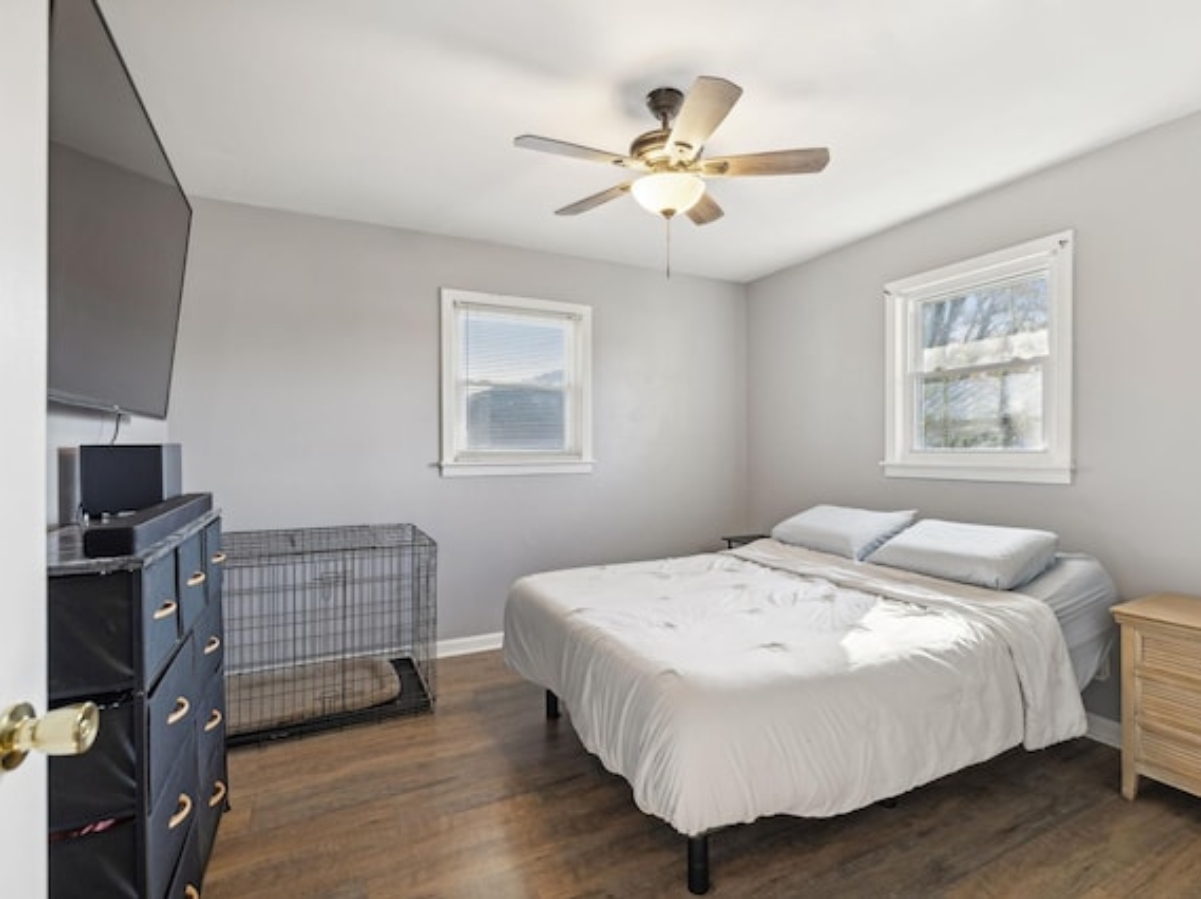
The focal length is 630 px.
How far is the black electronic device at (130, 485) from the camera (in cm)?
170.7
